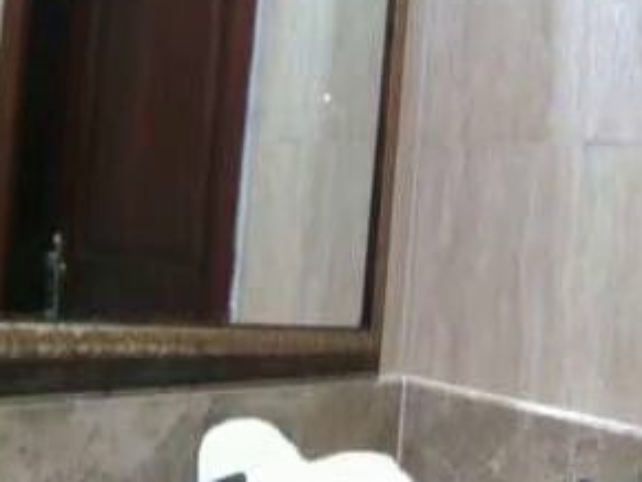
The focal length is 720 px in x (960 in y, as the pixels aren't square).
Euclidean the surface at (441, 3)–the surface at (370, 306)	39 centimeters
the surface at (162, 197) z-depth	153 centimeters
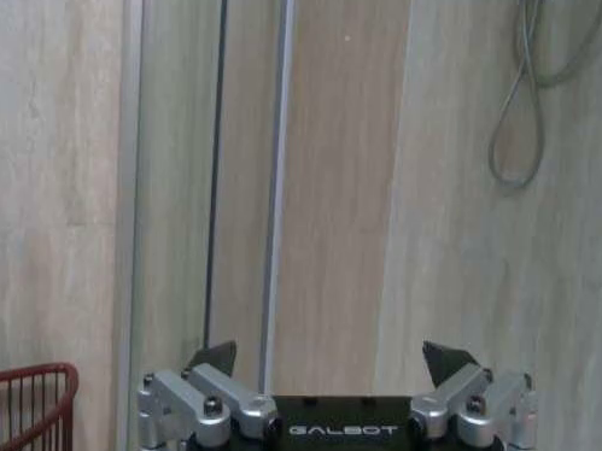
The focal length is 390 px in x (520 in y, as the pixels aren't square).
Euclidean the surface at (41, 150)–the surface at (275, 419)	77 centimeters
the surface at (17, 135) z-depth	71 centimeters
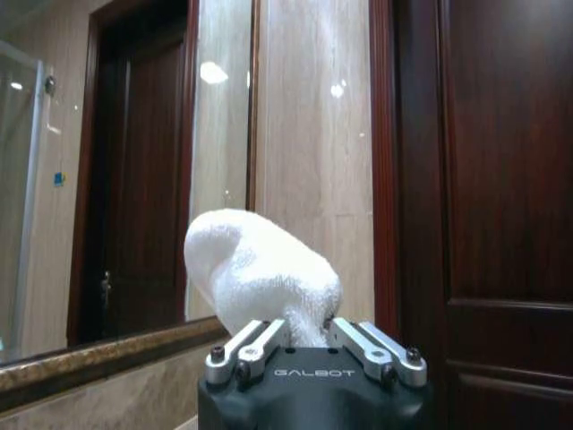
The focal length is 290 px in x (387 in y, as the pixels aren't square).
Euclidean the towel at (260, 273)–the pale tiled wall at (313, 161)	82 centimeters
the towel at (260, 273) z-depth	19 centimeters
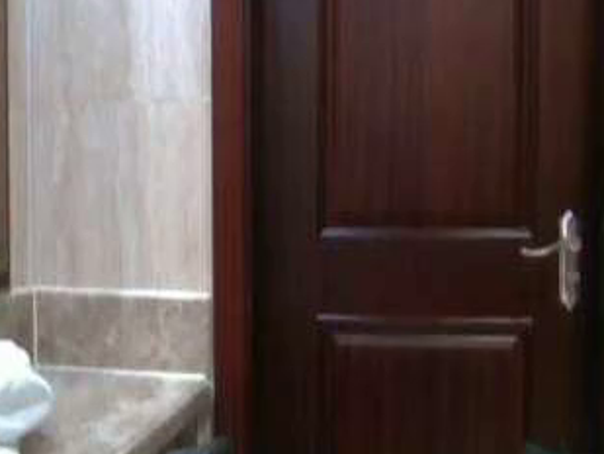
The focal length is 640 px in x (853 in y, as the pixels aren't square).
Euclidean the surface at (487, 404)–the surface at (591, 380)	20 centimeters
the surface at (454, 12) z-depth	126 centimeters
